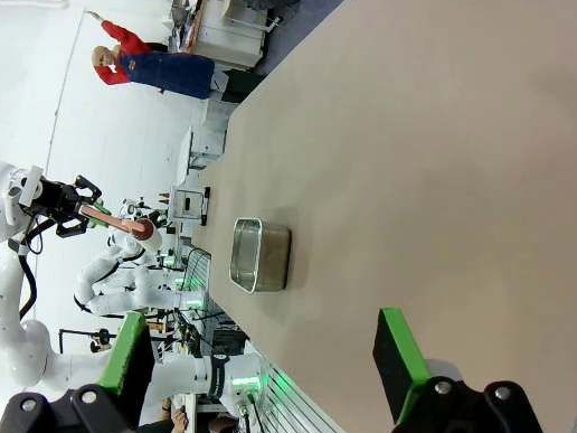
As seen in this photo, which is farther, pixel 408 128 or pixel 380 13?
pixel 380 13

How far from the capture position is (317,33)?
0.67m

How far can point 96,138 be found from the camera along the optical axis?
4.72 meters

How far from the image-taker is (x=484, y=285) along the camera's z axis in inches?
11.42

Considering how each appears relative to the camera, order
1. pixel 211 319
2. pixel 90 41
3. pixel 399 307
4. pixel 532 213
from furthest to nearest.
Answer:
pixel 90 41
pixel 211 319
pixel 399 307
pixel 532 213

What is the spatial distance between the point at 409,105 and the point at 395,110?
0.03 metres

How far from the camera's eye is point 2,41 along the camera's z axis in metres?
3.95

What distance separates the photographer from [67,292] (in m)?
4.64

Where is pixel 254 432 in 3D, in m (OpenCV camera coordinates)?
(-0.094, 0.625, 1.062)

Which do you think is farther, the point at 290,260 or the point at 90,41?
the point at 90,41

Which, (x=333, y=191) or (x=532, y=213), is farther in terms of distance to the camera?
(x=333, y=191)

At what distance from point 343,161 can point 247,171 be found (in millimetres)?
480

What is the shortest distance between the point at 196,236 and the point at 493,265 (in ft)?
8.97

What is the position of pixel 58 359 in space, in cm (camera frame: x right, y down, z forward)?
(-61.5, 38.9, 92.6)

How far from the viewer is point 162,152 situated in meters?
5.10

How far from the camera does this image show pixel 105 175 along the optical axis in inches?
190.02

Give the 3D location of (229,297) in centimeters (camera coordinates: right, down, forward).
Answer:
(-14.6, 20.2, 100.0)

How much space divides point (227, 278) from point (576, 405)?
918mm

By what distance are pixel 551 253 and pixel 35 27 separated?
5736mm

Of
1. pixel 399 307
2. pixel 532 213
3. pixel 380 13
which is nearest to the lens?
pixel 532 213

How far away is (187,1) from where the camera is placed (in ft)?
14.47

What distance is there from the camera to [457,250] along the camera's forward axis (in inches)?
12.73

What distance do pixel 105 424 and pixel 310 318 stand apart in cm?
49.9
